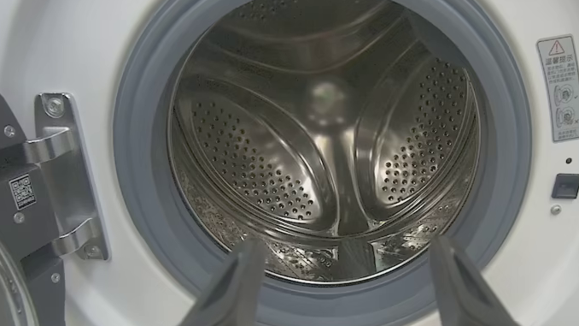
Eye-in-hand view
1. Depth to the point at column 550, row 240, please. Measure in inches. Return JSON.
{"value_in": 13.5}
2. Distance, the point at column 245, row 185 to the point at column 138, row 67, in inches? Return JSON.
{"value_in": 16.0}
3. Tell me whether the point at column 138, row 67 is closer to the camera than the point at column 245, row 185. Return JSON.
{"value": true}
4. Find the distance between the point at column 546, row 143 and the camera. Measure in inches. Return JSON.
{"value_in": 12.3}
